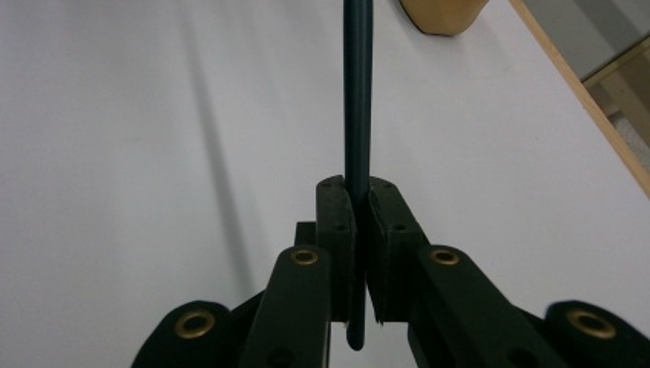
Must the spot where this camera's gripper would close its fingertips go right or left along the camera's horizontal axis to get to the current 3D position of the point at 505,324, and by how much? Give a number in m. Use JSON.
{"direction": "right", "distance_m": 0.019}

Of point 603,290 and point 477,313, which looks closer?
point 477,313

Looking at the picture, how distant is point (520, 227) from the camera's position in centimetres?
23.1

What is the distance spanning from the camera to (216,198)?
16.1cm

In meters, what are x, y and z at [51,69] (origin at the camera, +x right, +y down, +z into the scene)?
(-0.132, -0.055, 0.159)

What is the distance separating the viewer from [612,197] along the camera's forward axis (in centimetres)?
29.5

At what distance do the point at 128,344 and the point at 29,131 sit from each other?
0.332 feet

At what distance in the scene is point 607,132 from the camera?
0.40 metres

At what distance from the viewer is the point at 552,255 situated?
23.1 centimetres

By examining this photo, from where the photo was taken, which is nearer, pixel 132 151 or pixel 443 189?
pixel 132 151

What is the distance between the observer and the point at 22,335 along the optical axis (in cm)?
11.3

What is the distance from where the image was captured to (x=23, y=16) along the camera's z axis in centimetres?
16.7

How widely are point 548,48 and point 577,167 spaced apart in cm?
24.3

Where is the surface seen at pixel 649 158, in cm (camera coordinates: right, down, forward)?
(141.5, -10.9, 144.4)

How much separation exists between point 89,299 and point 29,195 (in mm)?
50

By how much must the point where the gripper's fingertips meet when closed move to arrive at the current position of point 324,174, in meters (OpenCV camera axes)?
(-0.009, -0.012, 0.079)

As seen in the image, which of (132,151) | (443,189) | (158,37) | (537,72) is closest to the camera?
(132,151)

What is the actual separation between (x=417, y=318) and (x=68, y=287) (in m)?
0.13

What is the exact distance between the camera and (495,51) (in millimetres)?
341

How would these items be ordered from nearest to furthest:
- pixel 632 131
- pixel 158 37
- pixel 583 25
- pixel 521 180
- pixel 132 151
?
pixel 132 151
pixel 158 37
pixel 521 180
pixel 583 25
pixel 632 131

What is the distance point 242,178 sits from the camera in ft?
0.56

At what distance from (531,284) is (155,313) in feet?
0.70

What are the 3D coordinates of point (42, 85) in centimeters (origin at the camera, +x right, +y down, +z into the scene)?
(-13.2, -4.6, 15.4)

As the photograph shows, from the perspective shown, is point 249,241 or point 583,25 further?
point 583,25

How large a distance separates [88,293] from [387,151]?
171mm

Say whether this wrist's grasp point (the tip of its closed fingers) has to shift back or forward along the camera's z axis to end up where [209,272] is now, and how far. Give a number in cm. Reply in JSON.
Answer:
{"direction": "forward", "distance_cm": 3.2}

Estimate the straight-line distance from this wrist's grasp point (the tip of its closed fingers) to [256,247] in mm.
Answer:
65
